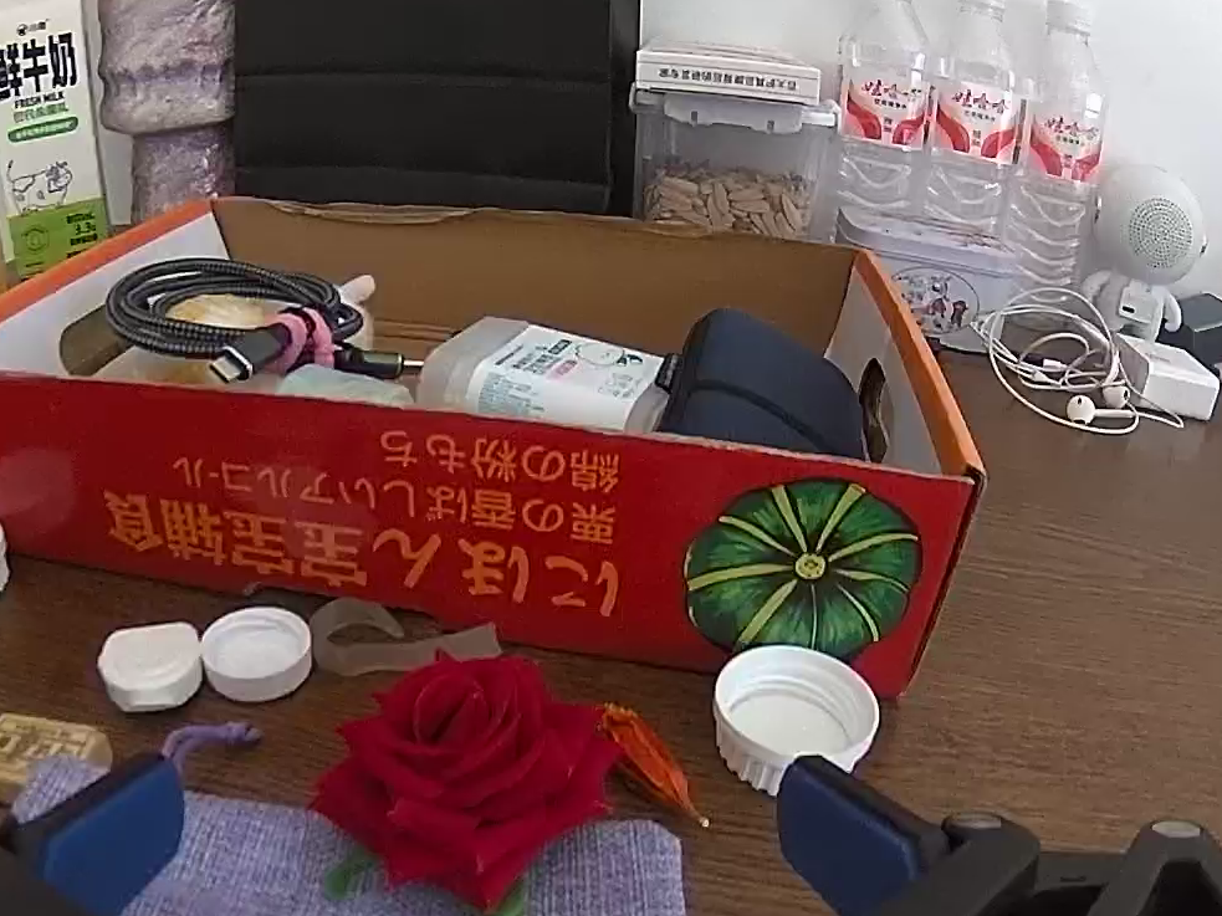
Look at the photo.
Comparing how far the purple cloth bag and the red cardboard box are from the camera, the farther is the red cardboard box.
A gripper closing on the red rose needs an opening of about 4.7 cm.
